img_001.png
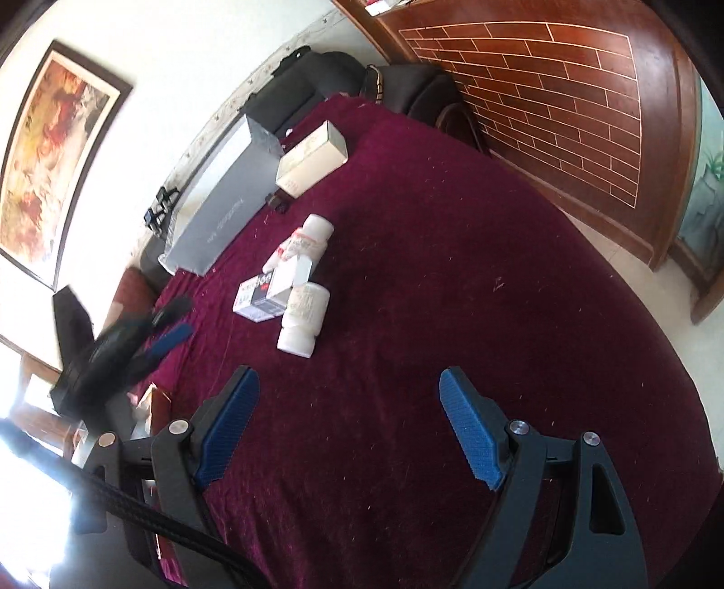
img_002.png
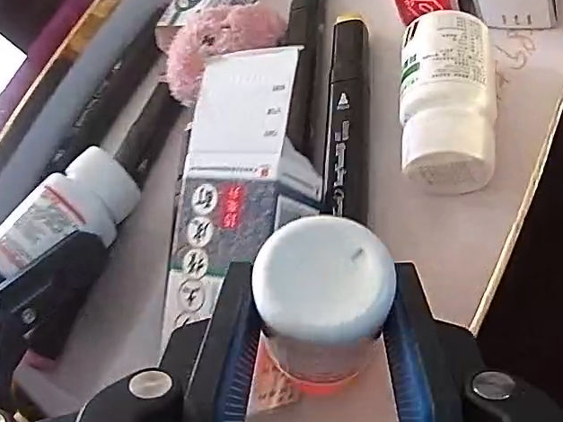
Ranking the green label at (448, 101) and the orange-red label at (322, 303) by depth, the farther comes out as the green label.
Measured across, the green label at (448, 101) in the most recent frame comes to 31 millimeters.
